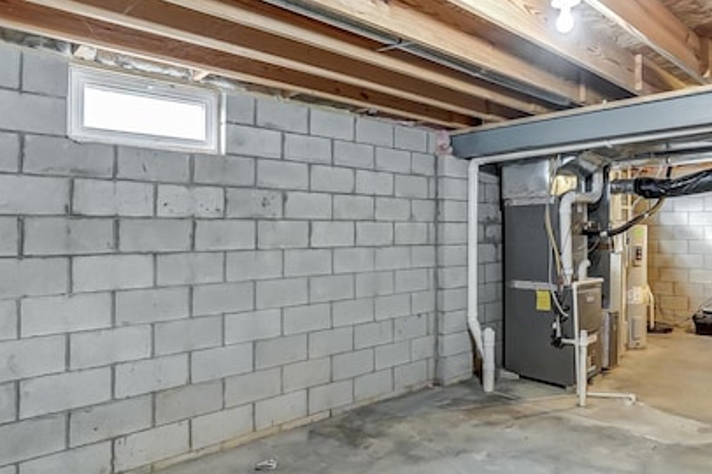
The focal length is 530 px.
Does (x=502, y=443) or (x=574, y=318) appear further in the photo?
(x=574, y=318)

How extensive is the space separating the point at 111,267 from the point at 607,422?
306cm

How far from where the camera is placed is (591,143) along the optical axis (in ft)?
10.7

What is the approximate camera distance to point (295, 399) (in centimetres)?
350

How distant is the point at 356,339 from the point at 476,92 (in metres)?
1.87

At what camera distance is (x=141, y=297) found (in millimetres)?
2947

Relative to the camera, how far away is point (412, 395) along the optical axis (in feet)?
13.1

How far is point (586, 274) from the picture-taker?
4.30m

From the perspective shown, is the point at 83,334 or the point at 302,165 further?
the point at 302,165

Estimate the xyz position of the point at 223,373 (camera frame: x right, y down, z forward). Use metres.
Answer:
(-0.74, 0.78, 3.22)

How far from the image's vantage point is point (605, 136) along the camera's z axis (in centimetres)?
312

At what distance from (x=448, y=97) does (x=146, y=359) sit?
2.31m

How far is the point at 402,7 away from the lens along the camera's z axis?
7.22ft

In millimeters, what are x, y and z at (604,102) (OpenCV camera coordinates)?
(1565, -846, 3138)

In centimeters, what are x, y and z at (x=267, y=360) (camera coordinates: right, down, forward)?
(-52, 76, 339)

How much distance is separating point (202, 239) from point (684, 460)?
2.92 metres

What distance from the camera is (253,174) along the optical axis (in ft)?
10.8

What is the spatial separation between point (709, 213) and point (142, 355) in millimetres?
6552

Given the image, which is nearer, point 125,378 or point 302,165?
point 125,378

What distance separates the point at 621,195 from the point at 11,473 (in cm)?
521

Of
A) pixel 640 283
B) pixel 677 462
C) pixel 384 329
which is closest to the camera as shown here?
pixel 677 462

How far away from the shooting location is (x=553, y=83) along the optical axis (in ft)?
9.65

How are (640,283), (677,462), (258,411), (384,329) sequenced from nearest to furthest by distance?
(677,462)
(258,411)
(384,329)
(640,283)
